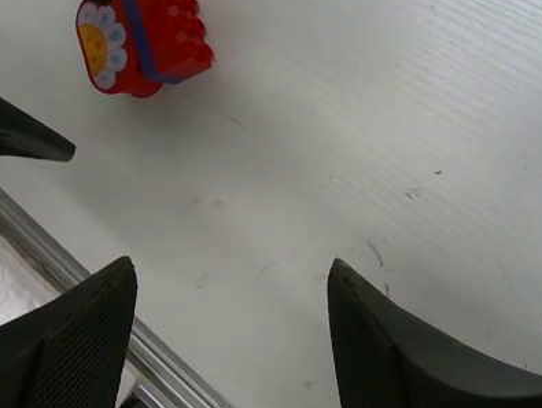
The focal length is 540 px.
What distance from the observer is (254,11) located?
313 mm

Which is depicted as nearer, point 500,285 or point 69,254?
point 500,285

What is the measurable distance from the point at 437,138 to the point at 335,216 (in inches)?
2.72

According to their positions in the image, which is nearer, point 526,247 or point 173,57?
point 526,247

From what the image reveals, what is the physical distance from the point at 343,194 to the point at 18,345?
0.766 feet

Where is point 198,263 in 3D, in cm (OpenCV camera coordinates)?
(-4.7, 3.8, 34.8)

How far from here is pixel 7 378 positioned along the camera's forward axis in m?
0.071

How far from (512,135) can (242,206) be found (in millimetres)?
154

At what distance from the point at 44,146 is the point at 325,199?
15.2cm

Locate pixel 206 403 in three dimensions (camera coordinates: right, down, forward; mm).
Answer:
(-44, 134, 358)

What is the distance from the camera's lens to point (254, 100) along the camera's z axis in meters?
0.319

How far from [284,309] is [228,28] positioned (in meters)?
0.172

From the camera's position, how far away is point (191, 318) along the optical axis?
0.355m

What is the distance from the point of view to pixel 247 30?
1.037 feet

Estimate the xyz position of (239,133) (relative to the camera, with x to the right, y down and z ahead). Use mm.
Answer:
(-19, -42, 325)

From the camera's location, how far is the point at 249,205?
1.075 feet

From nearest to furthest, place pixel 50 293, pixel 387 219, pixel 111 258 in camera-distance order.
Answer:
pixel 387 219, pixel 111 258, pixel 50 293

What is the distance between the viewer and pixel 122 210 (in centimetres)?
36.9

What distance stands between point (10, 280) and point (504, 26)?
387mm

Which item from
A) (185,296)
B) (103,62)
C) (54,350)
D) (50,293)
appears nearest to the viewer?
(54,350)

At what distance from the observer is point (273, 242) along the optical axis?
12.72 inches

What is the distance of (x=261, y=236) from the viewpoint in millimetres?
326

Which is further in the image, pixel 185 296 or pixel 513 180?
pixel 185 296
